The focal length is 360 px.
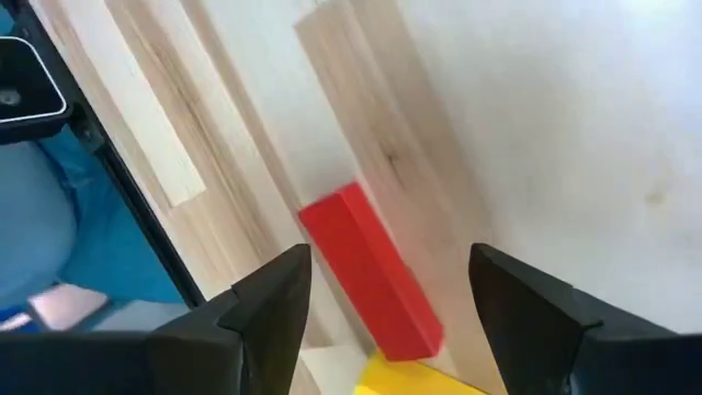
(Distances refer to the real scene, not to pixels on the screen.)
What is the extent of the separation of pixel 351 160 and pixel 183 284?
0.509ft

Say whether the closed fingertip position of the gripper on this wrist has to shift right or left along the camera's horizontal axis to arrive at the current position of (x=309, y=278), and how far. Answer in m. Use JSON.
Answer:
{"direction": "left", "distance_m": 0.023}

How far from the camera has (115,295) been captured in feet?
2.322

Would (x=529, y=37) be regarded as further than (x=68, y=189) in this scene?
No

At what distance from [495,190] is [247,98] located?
0.102 metres

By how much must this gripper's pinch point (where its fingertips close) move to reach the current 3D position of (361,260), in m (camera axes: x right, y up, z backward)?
(-0.008, -0.004, -0.022)

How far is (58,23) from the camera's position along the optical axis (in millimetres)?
181

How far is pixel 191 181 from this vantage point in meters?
0.181

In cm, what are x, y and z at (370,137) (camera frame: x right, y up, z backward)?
(0.5, 2.2, -12.7)

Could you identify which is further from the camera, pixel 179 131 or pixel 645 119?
pixel 179 131

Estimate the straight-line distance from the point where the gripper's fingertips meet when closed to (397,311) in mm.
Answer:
34

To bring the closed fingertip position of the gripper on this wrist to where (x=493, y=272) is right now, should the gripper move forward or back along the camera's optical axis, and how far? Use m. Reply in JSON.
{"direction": "back", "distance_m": 0.020}

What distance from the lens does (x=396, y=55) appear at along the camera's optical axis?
112 millimetres

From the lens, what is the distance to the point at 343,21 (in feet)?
0.379

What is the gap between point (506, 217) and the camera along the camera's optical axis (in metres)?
0.116

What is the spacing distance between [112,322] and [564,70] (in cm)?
107.7

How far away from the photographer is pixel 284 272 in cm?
8.3

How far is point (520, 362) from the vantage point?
7.8cm

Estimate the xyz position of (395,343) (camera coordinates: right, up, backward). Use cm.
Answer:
(1.6, -5.8, -14.1)

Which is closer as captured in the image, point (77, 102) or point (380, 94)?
point (380, 94)

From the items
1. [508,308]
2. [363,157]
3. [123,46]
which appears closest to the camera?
[508,308]

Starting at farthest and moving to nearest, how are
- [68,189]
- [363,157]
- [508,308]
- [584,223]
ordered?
[68,189], [363,157], [584,223], [508,308]

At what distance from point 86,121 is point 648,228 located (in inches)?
10.19

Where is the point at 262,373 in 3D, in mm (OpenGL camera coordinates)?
(-18, -34, -68)

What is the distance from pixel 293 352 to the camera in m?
0.087

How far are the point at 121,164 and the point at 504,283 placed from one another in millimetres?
212

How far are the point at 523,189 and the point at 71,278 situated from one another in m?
0.833
